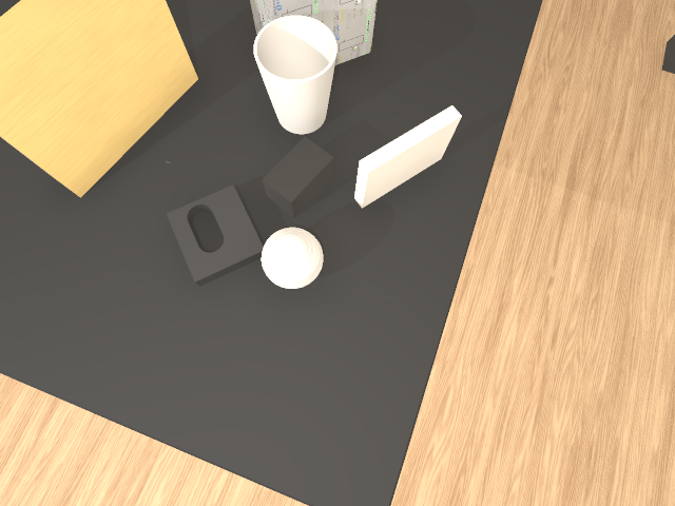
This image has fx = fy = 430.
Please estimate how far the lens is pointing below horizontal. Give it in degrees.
72 deg
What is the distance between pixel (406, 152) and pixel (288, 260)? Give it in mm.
143 millimeters
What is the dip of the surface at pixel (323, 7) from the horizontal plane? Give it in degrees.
90 deg
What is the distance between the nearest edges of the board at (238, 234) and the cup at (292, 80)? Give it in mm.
87 millimeters
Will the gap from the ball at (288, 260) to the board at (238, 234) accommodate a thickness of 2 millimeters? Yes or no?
yes
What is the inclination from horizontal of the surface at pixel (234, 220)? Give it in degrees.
0 deg
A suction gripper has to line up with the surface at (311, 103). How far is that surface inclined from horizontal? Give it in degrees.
84 deg
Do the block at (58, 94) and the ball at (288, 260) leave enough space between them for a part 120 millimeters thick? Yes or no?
yes
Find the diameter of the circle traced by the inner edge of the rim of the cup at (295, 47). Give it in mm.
70 millimeters
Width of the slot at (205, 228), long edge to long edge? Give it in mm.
25 millimeters
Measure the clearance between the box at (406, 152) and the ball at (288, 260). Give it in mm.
64 millimeters
